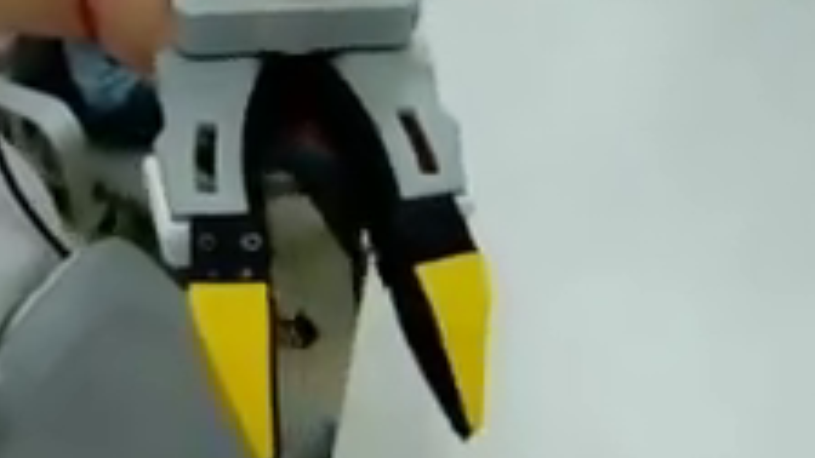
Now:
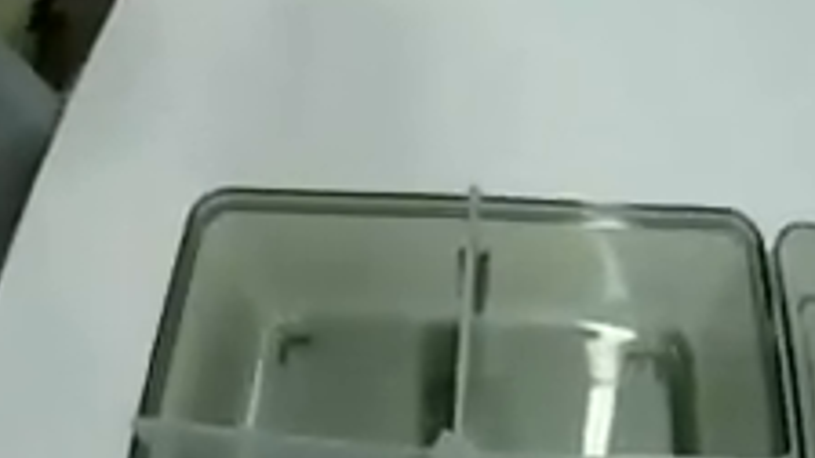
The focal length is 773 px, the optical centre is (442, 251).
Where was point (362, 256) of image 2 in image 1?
out of view
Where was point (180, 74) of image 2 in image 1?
[410, 406]
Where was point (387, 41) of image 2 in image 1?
[545, 381]
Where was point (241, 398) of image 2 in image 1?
out of view
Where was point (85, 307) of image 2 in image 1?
out of view
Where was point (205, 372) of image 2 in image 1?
out of view
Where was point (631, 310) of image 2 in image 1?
out of view
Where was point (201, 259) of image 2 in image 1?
out of view
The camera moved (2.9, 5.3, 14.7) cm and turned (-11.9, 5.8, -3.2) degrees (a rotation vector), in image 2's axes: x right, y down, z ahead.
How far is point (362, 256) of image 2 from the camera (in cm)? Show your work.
Same point in image 1: out of view, so can't triangulate
Depth ≈ 15.9 cm
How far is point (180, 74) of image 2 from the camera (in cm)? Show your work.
Same point in image 1: (410, 406)
Lens distortion: too large to triangulate
Depth ≈ 23.6 cm
